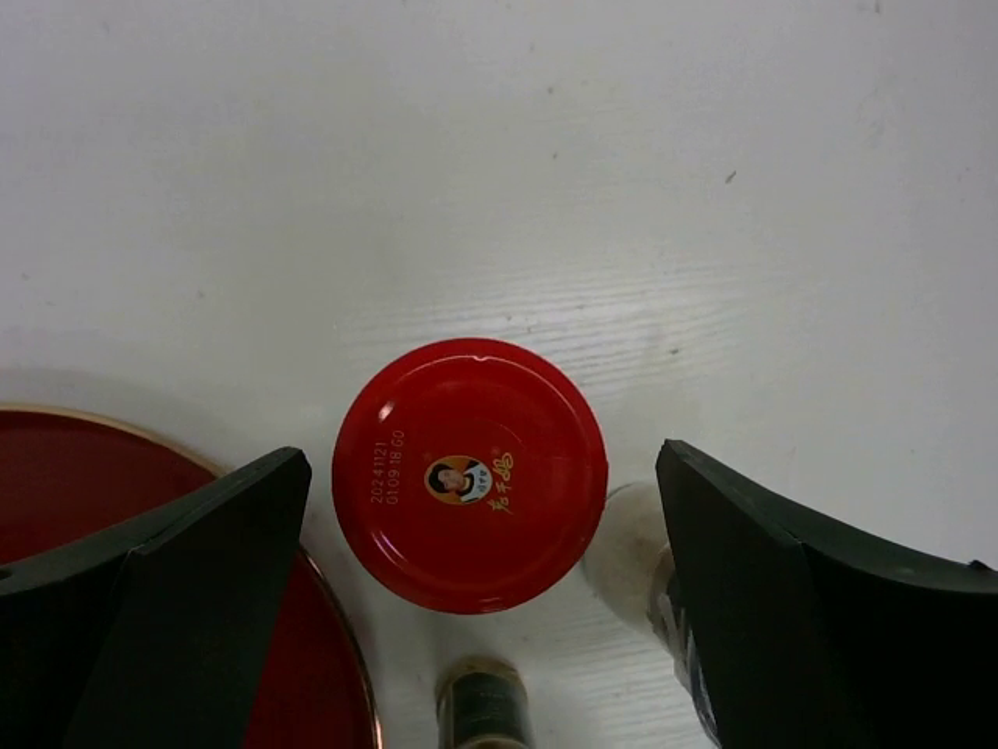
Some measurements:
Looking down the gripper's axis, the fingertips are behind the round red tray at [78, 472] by 0.057 meters.
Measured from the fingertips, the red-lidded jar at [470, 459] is 0.006 meters away.
